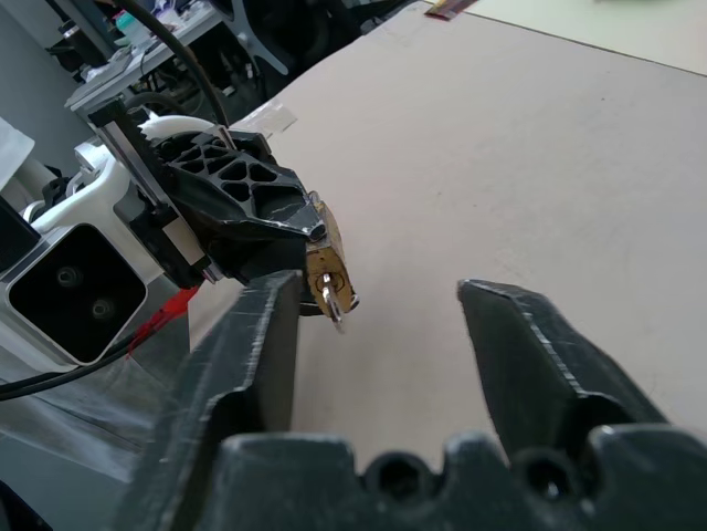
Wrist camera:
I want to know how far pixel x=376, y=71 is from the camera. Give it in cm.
Approximately 50.0 centimeters.
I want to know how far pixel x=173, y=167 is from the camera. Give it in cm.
Approximately 14.7 centimeters.
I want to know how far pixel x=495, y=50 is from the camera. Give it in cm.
Approximately 40.3 centimeters.
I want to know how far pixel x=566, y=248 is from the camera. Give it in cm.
Approximately 22.6 centimeters.
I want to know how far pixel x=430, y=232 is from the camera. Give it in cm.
Approximately 28.1 centimeters.
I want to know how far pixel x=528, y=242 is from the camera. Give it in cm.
Approximately 23.9 centimeters.
